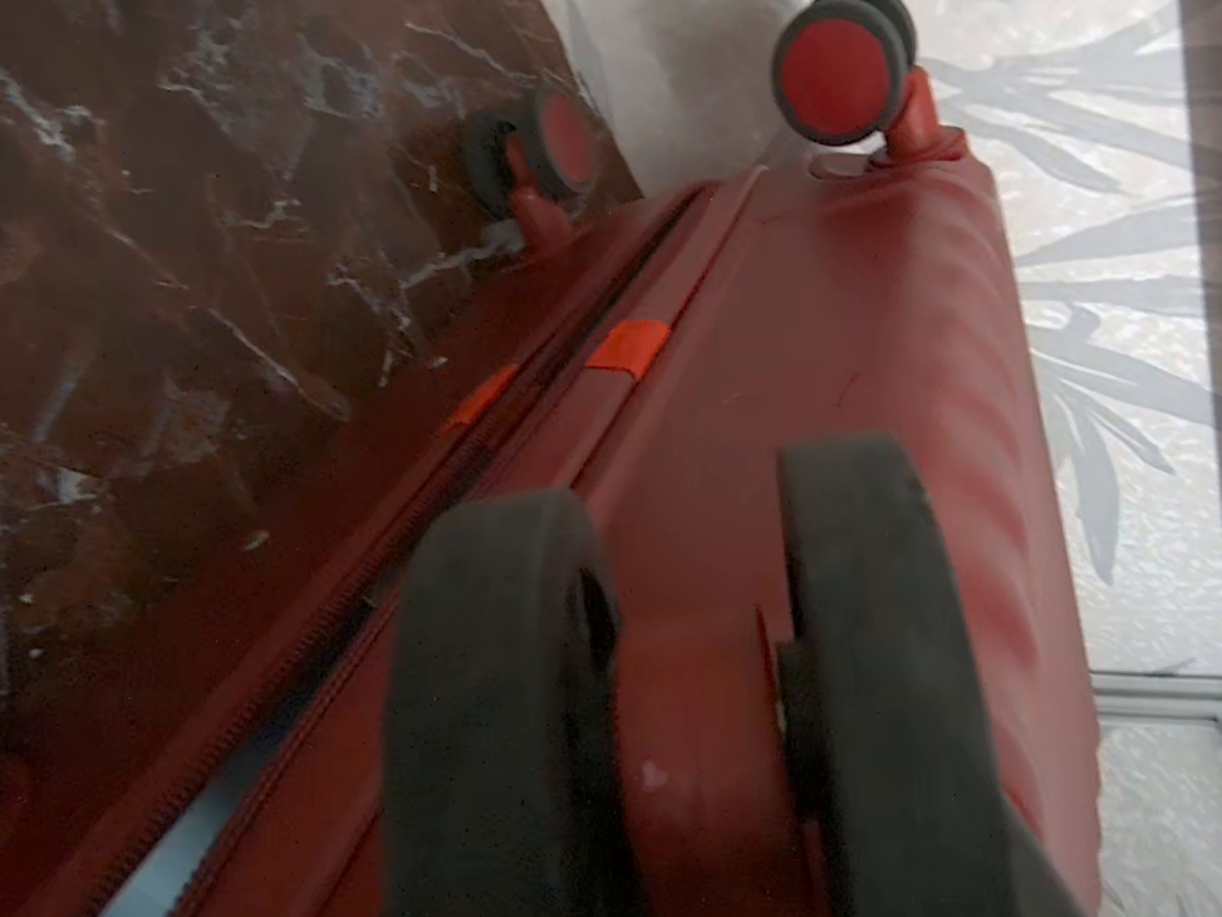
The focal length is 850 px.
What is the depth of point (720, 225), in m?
0.311
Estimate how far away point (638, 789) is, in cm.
6.7
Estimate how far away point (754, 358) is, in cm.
22.6
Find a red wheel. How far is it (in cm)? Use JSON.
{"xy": [845, 49], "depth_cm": 31.6}
